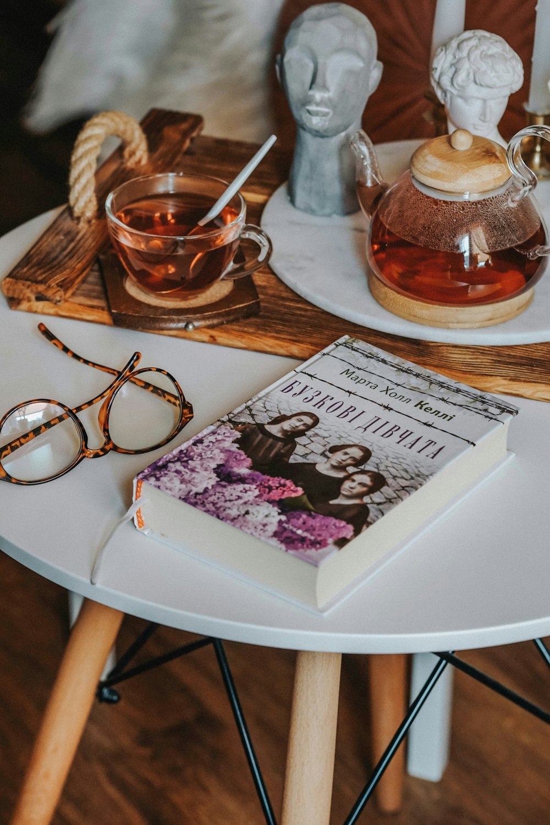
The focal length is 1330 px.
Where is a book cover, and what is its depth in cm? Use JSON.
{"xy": [322, 471], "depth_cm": 79.1}
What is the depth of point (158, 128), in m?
1.22
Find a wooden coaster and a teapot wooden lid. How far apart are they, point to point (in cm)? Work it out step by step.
Wooden coaster: pixel (446, 310), depth ~ 93.0 cm
Teapot wooden lid: pixel (461, 163), depth ~ 87.5 cm
Offset in the image plane ~ 9.2 cm
Depth offset = 93.0 - 87.5 = 5.5 cm
Total distance = sqrt(offset in the image plane**2 + depth offset**2) = sqrt(9.2**2 + 5.5**2) = 10.7 cm
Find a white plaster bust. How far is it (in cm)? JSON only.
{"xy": [476, 81], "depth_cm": 99.2}
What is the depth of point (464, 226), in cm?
88.5
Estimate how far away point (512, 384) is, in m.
0.91
